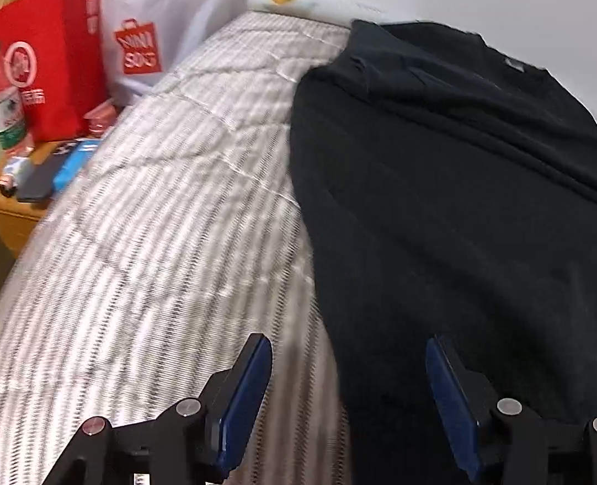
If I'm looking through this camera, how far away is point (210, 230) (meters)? roughly 0.177 meters
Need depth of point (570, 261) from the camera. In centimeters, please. roughly 18.3 centimeters
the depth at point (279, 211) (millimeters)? roughly 193 millimeters
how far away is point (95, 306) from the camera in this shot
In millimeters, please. roughly 140 millimeters
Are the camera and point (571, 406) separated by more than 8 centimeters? yes
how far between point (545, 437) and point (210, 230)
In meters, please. roughly 0.168 meters
